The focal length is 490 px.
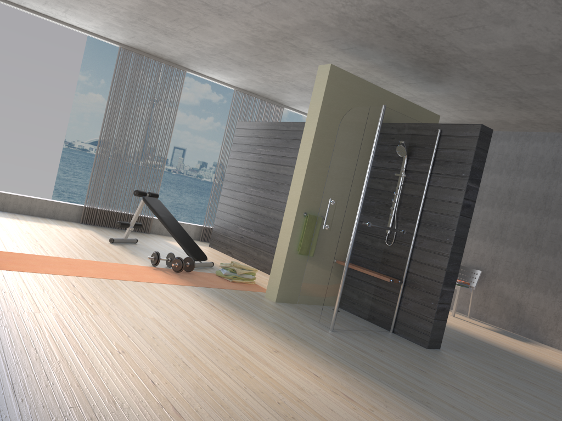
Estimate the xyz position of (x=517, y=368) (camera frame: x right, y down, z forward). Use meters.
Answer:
(2.24, 1.49, 4.61)

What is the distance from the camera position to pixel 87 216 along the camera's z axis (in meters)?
7.40

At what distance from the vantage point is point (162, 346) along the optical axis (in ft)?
9.87

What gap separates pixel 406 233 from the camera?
474cm

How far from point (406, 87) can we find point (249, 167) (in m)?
2.66

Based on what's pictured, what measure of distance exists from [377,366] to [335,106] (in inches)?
106

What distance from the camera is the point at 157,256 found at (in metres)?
5.38

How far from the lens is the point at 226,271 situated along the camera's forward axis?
5563 millimetres

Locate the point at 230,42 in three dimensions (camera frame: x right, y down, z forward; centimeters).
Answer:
(-61, -204, 590)

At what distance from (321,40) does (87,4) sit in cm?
284

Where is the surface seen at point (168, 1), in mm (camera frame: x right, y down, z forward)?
(-1158, -2145, 4999)

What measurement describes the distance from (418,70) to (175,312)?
11.9ft

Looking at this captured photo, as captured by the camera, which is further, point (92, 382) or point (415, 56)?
point (415, 56)

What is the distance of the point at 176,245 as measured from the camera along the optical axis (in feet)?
24.2

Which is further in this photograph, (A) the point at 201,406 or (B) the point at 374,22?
(B) the point at 374,22

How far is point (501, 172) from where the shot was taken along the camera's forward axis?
709 centimetres

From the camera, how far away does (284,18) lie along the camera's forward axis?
4.71 meters

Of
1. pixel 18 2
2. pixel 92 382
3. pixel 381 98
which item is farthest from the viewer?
pixel 18 2

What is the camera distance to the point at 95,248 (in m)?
5.67

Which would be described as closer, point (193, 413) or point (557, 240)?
point (193, 413)

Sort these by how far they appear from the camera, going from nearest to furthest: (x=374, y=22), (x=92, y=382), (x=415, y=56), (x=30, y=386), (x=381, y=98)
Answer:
(x=30, y=386), (x=92, y=382), (x=374, y=22), (x=415, y=56), (x=381, y=98)

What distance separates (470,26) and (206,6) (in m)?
2.53

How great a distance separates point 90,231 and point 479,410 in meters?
5.49
